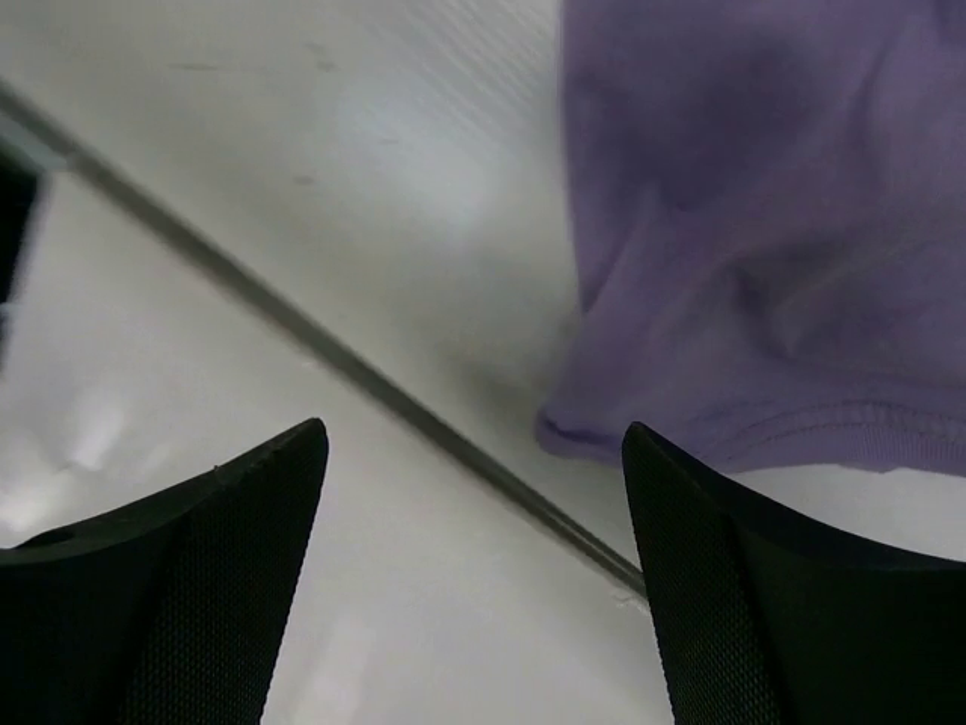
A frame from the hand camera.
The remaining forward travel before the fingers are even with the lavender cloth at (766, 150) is 0.08 meters.
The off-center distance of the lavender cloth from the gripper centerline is 0.09 meters right.
